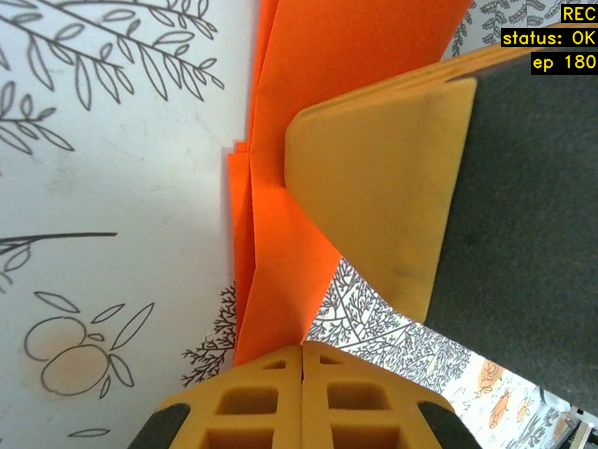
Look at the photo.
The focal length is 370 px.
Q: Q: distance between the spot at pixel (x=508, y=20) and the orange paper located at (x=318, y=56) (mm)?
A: ~82 mm
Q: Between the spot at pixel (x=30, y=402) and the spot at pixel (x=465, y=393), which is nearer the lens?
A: The spot at pixel (x=30, y=402)
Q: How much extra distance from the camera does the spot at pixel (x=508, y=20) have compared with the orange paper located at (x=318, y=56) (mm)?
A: ~41 mm
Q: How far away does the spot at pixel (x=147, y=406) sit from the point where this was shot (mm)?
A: ~75 mm
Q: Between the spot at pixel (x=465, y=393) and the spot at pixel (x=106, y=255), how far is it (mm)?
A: ~165 mm
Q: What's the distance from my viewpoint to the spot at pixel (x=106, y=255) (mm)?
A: ~63 mm
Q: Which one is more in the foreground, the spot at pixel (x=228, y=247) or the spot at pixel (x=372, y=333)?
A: The spot at pixel (x=228, y=247)
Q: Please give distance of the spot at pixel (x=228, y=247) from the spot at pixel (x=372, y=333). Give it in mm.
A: ~59 mm
